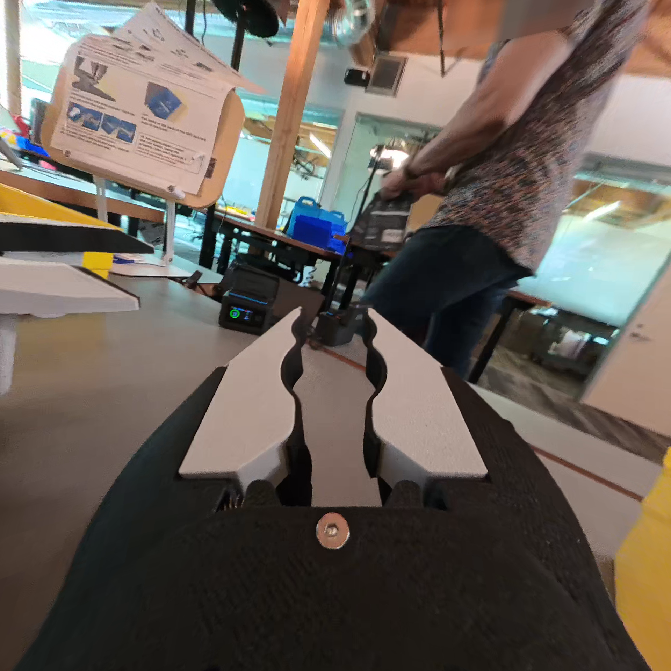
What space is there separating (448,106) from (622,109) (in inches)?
63.70

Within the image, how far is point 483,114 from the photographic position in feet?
2.009

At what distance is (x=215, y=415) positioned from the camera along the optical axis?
0.078m

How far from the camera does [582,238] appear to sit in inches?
120.41

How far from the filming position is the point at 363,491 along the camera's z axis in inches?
8.68

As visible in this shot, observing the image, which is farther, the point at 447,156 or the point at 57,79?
the point at 447,156

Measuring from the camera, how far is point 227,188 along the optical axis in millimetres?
4402

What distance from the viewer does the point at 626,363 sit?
306.1cm

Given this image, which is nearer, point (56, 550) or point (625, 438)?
point (56, 550)

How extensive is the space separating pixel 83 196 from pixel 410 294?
761 mm

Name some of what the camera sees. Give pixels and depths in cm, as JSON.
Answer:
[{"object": "paper stand", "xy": [145, 120], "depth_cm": 52.9}, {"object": "yellow bin", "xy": [646, 544], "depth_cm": 19.0}]

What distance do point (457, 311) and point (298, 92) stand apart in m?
2.819

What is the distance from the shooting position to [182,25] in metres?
3.336

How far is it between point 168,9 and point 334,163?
258.1 cm

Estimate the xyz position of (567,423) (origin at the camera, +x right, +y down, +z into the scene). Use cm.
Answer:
(203.9, 77.1, 248.0)

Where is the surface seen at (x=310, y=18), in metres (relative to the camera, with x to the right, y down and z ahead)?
(-0.215, -2.688, 2.386)

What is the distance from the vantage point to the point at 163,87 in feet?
1.719

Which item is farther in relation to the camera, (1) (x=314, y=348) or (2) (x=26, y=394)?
(1) (x=314, y=348)
